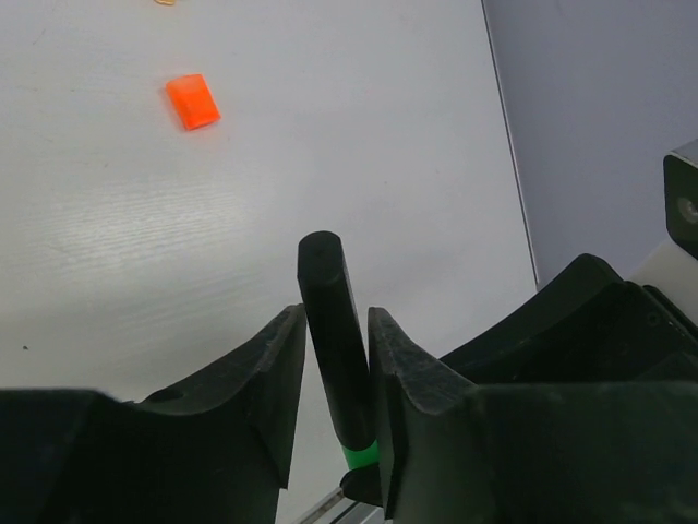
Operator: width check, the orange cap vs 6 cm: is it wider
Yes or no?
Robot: No
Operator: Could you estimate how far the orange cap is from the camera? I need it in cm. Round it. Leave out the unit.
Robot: 28
